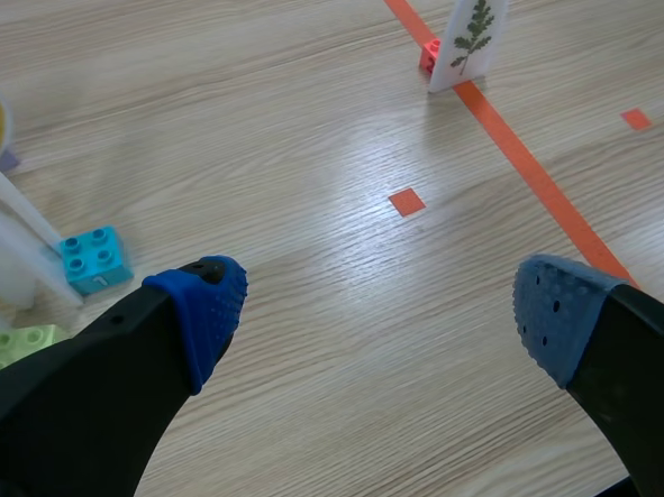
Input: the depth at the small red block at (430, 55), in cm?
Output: 37.1
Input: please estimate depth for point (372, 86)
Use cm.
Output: 37.5
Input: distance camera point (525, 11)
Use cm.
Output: 42.7
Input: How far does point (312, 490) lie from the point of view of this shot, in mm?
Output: 229
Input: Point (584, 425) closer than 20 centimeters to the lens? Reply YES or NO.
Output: NO
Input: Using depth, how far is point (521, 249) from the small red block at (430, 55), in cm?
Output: 18.5
